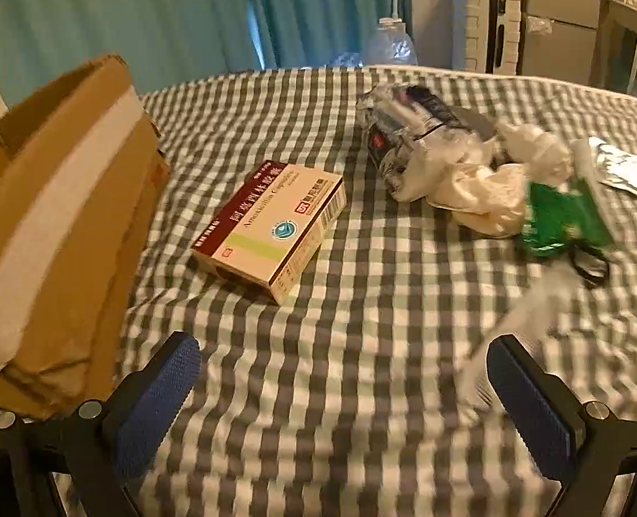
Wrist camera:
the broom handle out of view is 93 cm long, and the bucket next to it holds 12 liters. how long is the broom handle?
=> the broom handle is 93 cm long.
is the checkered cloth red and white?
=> no, it's dark and white.
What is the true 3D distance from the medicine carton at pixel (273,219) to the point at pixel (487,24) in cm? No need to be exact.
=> roughly 151 centimeters
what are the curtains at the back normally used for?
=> they're normally used to block light and give privacy.
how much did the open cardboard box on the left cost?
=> i can't tell its price from a photo.
